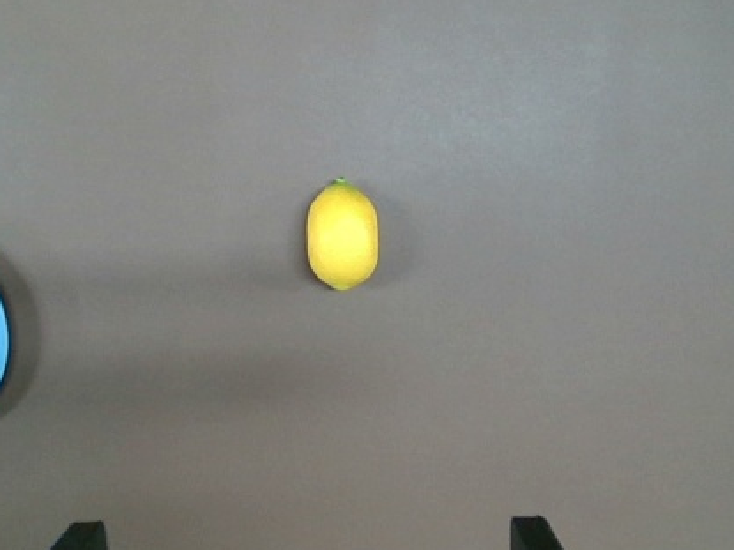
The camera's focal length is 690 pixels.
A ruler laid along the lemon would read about 4 inches.
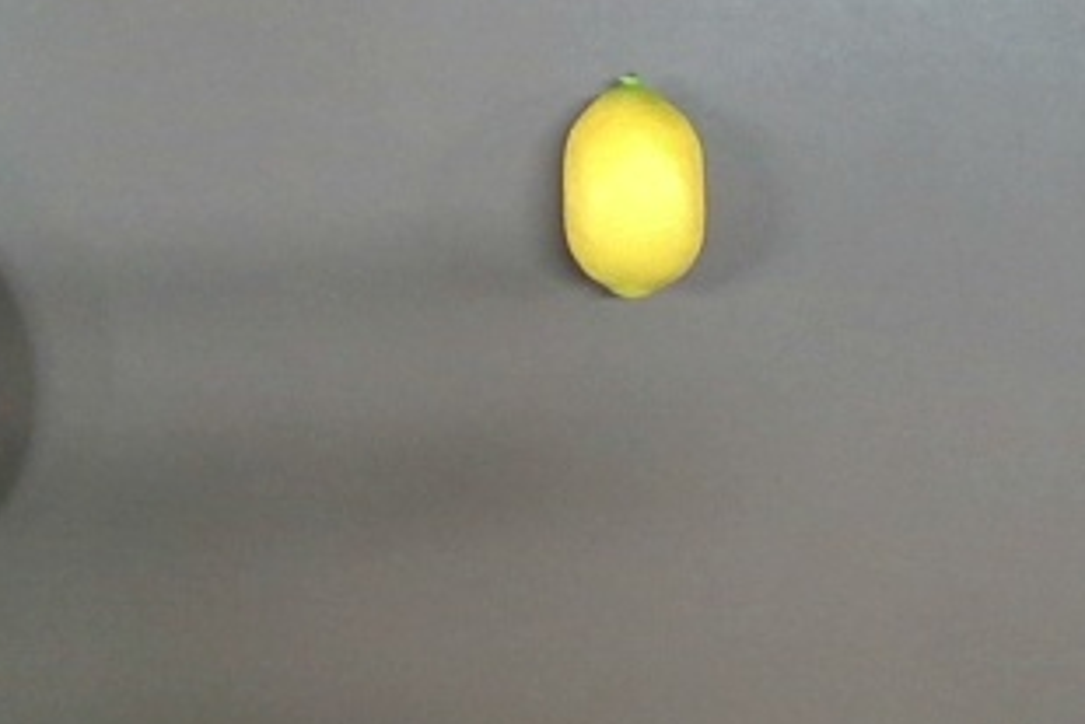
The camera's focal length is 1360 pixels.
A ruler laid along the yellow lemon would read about 4 inches.
